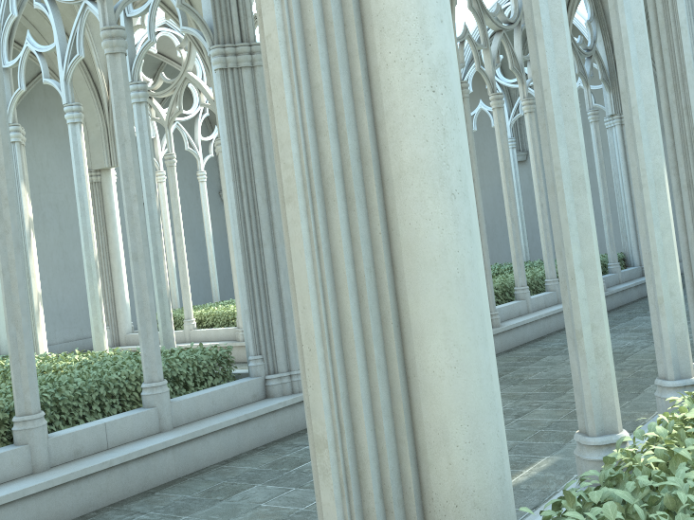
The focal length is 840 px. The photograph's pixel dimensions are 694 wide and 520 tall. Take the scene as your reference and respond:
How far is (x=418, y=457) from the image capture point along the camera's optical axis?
7.78 ft

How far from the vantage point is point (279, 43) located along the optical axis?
7.48ft

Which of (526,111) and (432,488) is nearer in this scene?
(432,488)

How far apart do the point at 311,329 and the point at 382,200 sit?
16.2 inches

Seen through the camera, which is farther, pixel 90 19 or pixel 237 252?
pixel 90 19

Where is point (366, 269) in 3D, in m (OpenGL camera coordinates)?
(0.05, -0.03, -2.33)

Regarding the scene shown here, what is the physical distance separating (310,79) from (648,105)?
3.18 m

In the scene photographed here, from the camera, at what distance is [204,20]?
866 centimetres

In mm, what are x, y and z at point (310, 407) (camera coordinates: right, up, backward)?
(-100, -404, -2320)

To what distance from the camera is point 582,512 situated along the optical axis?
2827mm

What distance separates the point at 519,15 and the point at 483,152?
37.0ft

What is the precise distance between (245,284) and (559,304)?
7.78m

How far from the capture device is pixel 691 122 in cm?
604

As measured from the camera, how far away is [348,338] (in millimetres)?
2318

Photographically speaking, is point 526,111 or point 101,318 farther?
point 526,111

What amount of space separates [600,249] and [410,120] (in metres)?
23.2

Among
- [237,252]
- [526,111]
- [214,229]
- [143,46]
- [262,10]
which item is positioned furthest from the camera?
[214,229]

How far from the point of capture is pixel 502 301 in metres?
14.2

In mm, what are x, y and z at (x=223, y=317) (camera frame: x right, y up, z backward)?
(-2392, -1114, -16304)

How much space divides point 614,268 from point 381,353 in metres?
16.3

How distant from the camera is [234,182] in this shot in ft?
28.7

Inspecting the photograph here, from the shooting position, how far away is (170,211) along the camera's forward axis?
81.0ft

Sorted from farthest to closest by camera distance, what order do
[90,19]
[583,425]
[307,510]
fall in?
[90,19] → [307,510] → [583,425]
